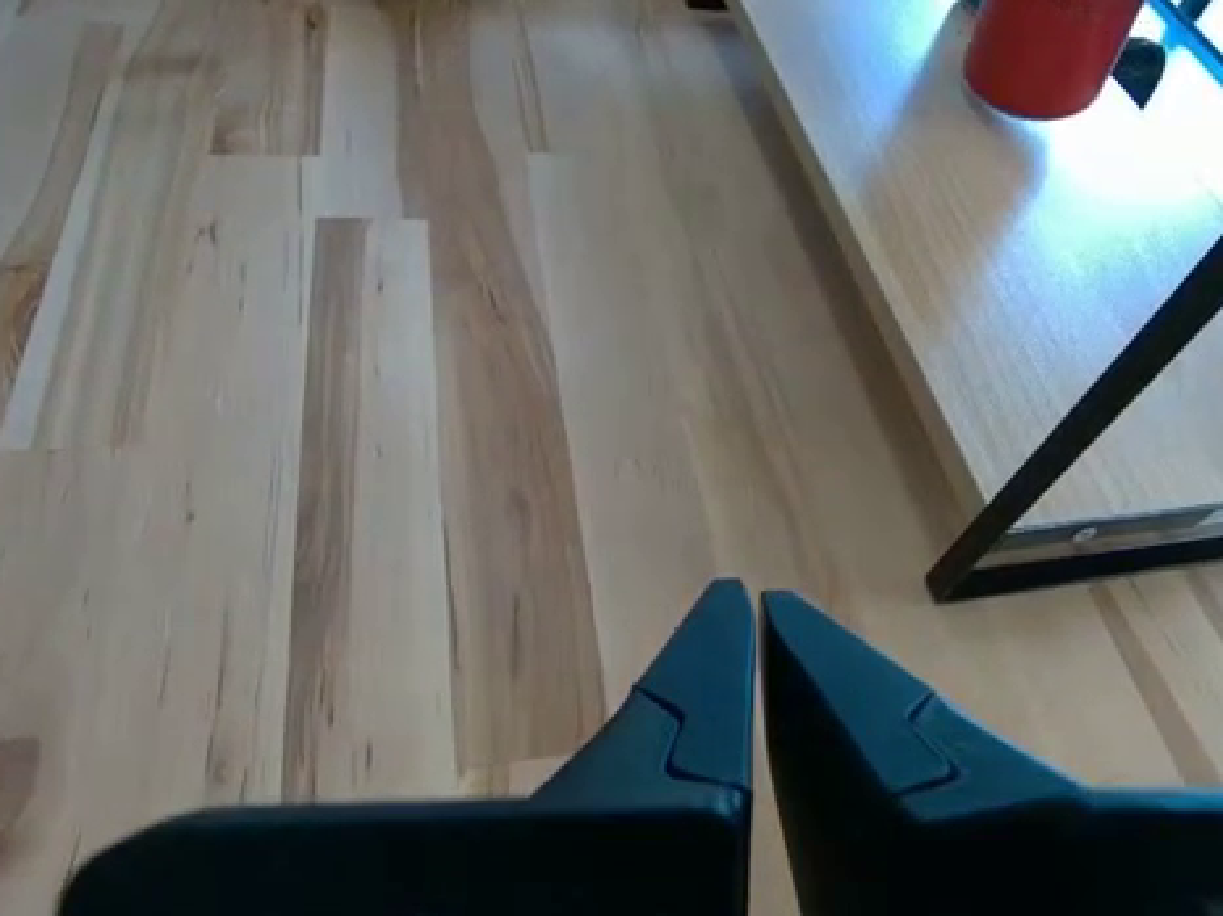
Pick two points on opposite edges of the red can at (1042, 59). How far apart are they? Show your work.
Real size ≈ 6.5 cm
Edges: (967, 59), (1116, 59)
Size in pixels = 1116 − 967 = 149 px
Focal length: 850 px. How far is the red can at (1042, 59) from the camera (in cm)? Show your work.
Depth = focal length × real size / size in pixels = 850 × 6.5 / 149 = 37.1 cm
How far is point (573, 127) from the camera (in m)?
0.41
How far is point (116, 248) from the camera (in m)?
0.32
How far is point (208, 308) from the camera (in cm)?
30.7
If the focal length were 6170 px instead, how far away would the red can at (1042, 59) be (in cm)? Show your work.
Depth = focal length × real size / size in pixels = 6170 × 6.5 / 149 = 269.2 cm
